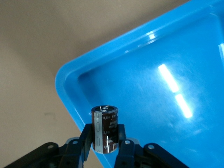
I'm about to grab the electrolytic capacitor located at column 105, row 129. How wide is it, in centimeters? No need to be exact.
3 cm
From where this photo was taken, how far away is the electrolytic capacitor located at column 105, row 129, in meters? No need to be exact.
0.14 m
